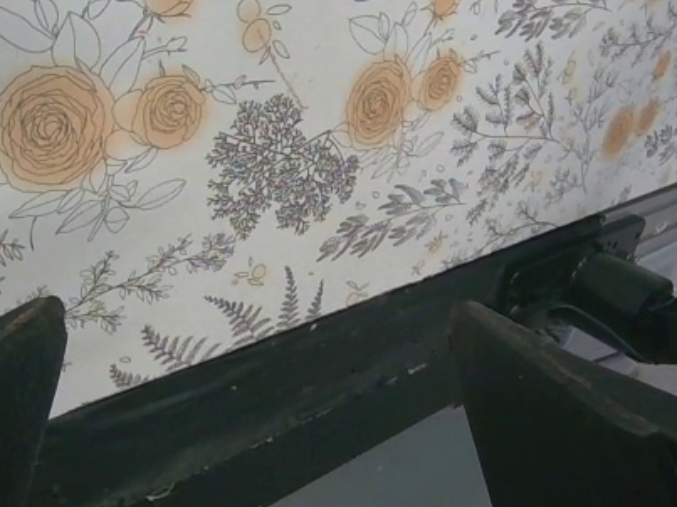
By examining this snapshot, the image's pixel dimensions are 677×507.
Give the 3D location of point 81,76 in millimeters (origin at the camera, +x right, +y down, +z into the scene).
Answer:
(-78, -54, 192)

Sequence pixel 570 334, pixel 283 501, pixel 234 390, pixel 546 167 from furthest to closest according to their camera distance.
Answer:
pixel 570 334
pixel 546 167
pixel 283 501
pixel 234 390

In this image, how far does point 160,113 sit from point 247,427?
17.7cm

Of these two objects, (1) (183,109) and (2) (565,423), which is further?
(1) (183,109)

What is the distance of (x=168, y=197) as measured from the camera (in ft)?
0.77

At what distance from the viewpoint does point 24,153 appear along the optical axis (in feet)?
0.62

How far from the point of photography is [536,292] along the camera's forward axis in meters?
0.49

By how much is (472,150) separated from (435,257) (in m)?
0.06

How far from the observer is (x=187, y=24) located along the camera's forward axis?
8.26 inches

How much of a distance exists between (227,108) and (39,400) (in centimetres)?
13.8

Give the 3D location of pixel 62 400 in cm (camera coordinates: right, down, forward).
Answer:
(-10.4, 5.6, 24.1)

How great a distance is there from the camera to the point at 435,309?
16.25 inches

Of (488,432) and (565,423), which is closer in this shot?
(565,423)

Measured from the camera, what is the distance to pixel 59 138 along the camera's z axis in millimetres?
196

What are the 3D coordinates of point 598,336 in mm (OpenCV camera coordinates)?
(186, 59, 499)

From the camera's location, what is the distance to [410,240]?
35.9 cm

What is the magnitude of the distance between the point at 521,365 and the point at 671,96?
1.565 ft

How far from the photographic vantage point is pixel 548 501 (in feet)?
0.34

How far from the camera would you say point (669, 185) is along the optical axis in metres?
0.61

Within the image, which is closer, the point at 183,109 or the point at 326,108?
the point at 183,109

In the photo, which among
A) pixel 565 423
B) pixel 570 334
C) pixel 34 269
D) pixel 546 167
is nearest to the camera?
pixel 565 423

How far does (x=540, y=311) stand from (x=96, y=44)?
15.66 inches

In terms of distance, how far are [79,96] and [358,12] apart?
0.12 meters
